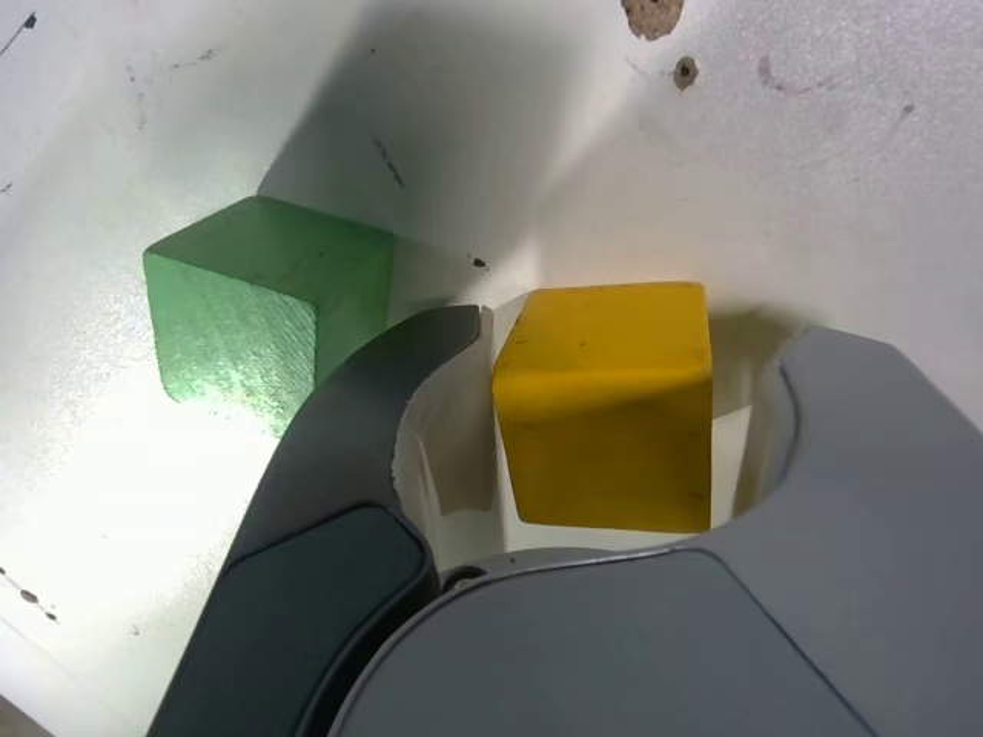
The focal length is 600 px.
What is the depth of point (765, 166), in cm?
11.8
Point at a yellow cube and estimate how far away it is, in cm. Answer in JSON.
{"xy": [602, 380], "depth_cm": 10.5}
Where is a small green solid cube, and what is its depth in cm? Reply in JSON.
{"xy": [268, 292], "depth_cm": 11.9}
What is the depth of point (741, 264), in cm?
12.9
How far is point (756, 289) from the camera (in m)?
0.131
